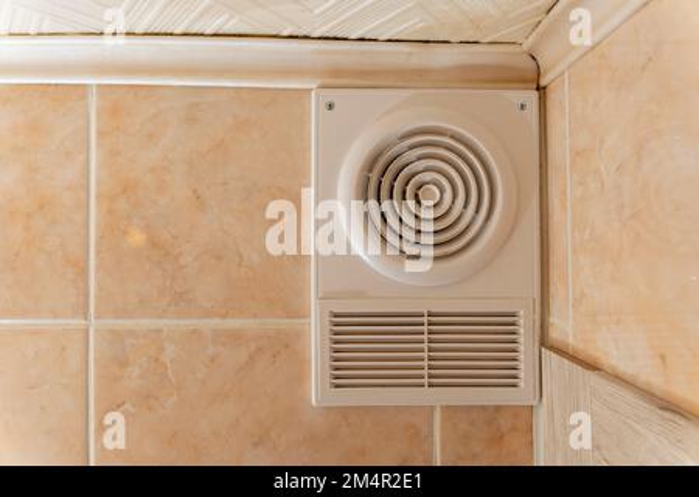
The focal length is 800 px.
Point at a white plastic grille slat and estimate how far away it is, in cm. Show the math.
Position in the image: (426, 350)
Opposite edges: (328, 350), (522, 350)
Apparent size = 522 − 328 = 194 px
True size ≈ 17.1 cm
Depth = focal length × true size ÷ apparent size = 800 × 17.1 ÷ 194 = 70.5 cm
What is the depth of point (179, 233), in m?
0.71
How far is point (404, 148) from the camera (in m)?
0.70
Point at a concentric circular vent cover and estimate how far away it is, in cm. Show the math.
Position in the image: (429, 196)
Opposite edges: (389, 115), (466, 275)
Apparent size = √((466 − 389)² + (275 − 115)²) = 178 px
True size ≈ 15.5 cm
Depth = focal length × true size ÷ apparent size = 800 × 15.5 ÷ 178 = 69.7 cm
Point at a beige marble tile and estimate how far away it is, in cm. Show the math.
Position in the image: (239, 403)
Opposite edges: (97, 375), (429, 440)
Apparent size = √((429 − 97)² + (440 − 375)²) = 338 px
True size ≈ 30.4 cm
Depth = focal length × true size ÷ apparent size = 800 × 30.4 ÷ 338 = 72.0 cm
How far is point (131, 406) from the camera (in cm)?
71.1
